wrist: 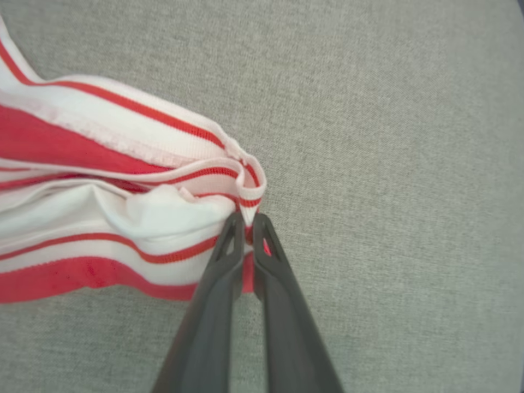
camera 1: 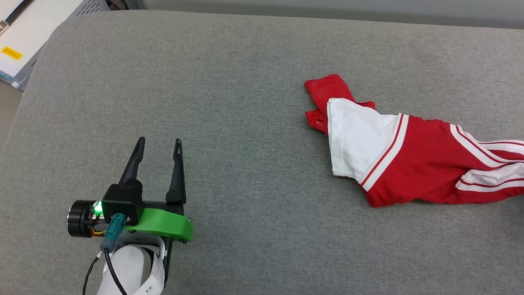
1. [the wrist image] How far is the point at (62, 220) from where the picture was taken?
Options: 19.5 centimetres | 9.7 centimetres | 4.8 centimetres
9.7 centimetres
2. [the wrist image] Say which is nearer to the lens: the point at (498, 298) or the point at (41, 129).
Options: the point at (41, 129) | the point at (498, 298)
the point at (41, 129)
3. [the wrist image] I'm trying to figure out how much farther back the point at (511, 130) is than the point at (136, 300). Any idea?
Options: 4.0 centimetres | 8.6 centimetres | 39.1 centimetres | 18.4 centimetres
8.6 centimetres
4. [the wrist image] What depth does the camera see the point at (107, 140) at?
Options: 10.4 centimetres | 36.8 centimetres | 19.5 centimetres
10.4 centimetres
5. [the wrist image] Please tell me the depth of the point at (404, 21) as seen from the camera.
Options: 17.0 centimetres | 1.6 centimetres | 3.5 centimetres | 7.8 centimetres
17.0 centimetres
